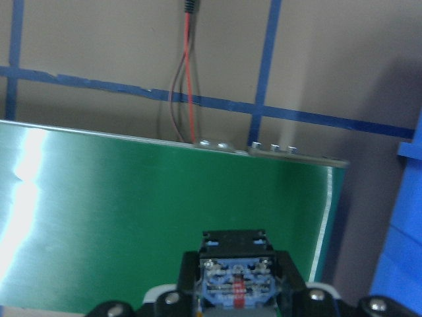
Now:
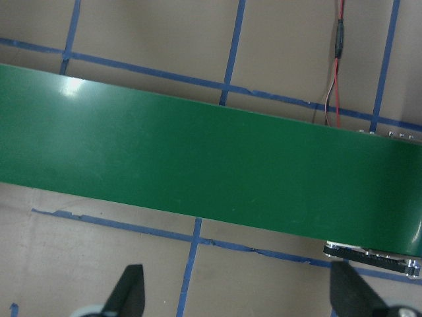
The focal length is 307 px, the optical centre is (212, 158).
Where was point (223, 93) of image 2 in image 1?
[10, 82]
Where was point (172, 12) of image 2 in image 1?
out of view
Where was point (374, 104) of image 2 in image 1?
[257, 86]
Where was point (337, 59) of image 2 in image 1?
[189, 15]
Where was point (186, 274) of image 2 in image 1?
out of view
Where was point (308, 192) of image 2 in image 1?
[116, 250]
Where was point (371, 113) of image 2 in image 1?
[252, 101]
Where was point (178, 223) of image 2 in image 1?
out of view
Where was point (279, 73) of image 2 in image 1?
[96, 45]
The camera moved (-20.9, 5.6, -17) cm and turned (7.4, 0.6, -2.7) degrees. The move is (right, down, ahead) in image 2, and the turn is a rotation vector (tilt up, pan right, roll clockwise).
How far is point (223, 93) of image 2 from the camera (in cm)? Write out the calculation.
Same point in image 1: (10, 82)
Lens distortion: small
With the camera's turn undone = (10, 82) rotated by (-7.4, -0.6, 2.7) degrees = (13, 113)
Shift in x = 13 − 223 = -210 px
Pixels from centre = 13 − 212 = -199 px
Depth = (focal length × move right − pixels from centre × move ahead) / shift = (307 × (-20.9) − (-199) × (-17)) / (-210) = (-6416.3 − 3383) / (-210) = -9799.3 / (-210) = 46.7 cm
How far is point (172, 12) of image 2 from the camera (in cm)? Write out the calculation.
Same point in image 1: out of view, so can't triangulate
Depth by eye ≈ 45.9 cm
